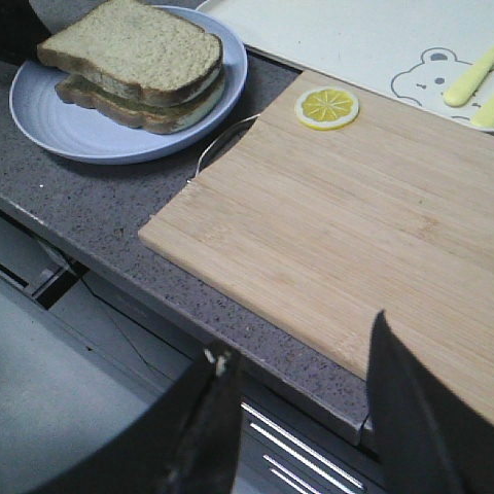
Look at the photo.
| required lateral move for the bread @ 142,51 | left |
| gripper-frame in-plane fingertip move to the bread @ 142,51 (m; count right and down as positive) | -0.14, -0.06 |
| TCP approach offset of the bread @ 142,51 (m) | 0.39 |
